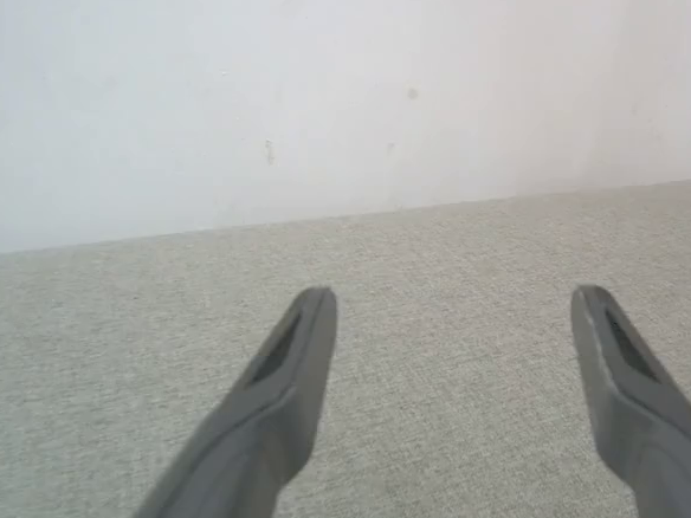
<question>Estimate the camera's range to the surface at (683, 161).
(A) 35.1 centimeters (B) 64.8 centimeters</question>
<answer>B</answer>
<question>Estimate the camera's range to the surface at (508, 461).
(A) 19.3 centimeters (B) 9.6 centimeters</question>
<answer>A</answer>
<question>Estimate the camera's range to the surface at (570, 235).
(A) 18.2 centimeters (B) 5.1 centimeters (C) 9.6 centimeters (D) 34.4 centimeters</question>
<answer>D</answer>
